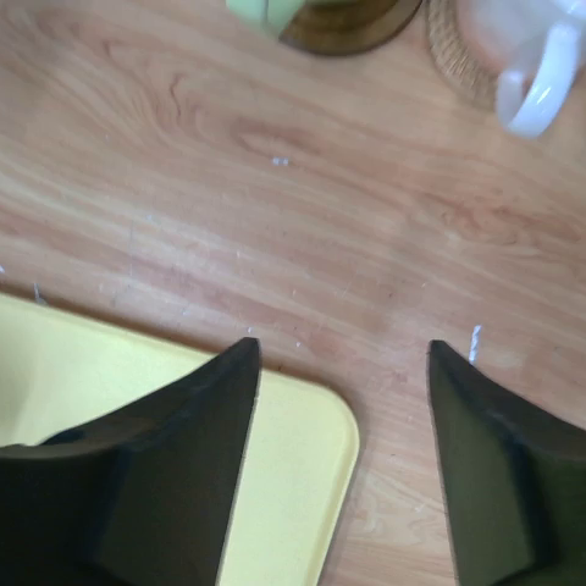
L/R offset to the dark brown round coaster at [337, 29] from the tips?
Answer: left by 0.7 cm
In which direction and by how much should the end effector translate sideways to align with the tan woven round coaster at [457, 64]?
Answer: right by 5.9 cm
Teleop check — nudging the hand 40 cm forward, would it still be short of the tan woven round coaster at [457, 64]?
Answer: no
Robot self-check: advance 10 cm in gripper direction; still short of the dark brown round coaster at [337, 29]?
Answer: yes
